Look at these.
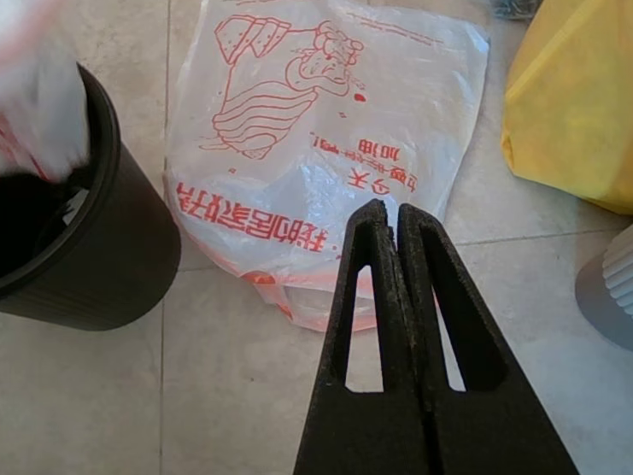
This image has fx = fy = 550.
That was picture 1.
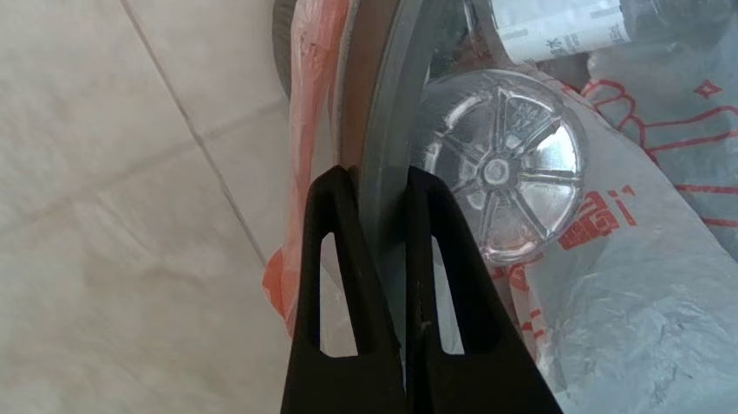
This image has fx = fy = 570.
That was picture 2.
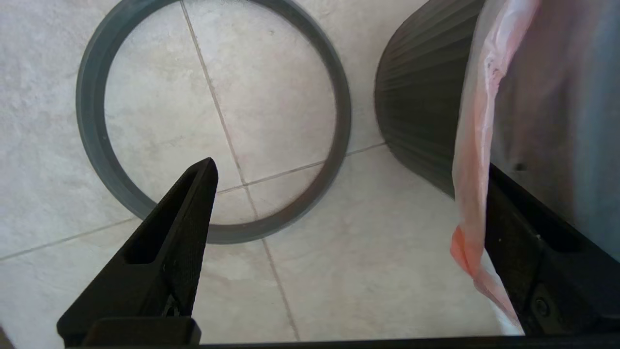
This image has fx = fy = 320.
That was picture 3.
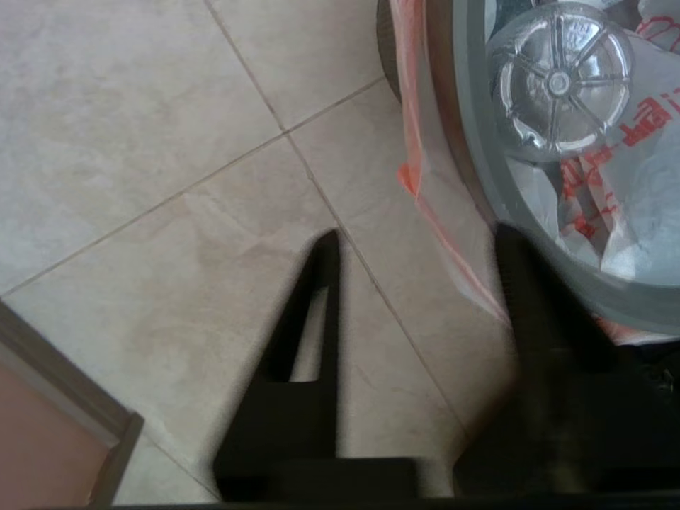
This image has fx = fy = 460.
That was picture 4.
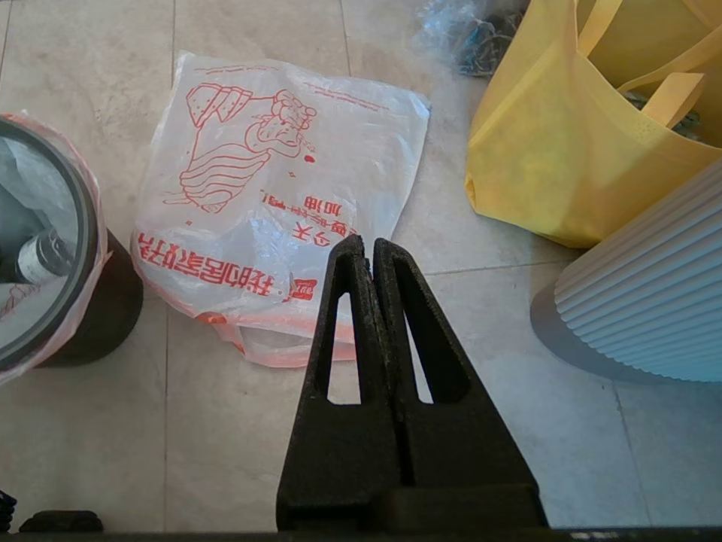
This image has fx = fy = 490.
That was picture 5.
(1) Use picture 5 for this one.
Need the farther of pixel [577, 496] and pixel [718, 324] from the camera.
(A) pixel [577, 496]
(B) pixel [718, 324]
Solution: A
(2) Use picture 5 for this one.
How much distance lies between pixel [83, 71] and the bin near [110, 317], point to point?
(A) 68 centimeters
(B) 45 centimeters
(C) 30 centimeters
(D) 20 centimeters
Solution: B
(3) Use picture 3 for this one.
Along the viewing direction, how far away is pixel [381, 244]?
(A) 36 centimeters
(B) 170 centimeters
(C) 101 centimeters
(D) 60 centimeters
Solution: A
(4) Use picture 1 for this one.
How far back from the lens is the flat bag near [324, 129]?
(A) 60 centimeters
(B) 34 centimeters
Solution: A
